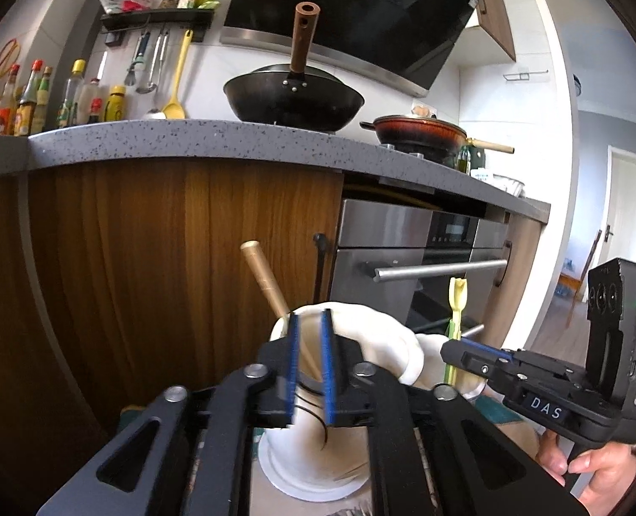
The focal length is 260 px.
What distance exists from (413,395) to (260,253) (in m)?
0.114

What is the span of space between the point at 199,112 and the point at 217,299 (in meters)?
0.671

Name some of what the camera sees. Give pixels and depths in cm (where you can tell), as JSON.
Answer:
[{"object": "yellow tulip-ended utensil", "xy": [456, 301]}, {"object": "wooden chopstick", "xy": [268, 284], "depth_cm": 14.0}]

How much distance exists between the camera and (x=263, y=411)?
66mm

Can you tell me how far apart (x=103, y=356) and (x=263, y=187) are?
0.360 metres

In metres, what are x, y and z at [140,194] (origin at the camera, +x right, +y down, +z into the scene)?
(-0.209, -0.075, 0.251)

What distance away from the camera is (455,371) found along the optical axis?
16.5cm

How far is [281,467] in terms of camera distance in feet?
0.486

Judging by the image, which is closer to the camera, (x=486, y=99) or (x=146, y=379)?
(x=146, y=379)

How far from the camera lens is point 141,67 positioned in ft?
1.629

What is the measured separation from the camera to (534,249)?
0.829m

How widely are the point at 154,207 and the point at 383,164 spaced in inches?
12.06

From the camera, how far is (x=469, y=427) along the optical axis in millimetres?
52

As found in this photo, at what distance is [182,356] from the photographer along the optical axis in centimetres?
34.2

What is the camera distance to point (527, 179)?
84.6cm

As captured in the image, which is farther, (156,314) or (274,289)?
(156,314)

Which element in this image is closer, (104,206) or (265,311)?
(104,206)

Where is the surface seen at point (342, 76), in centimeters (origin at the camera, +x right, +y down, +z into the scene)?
(10.0, -70.2, 83.2)
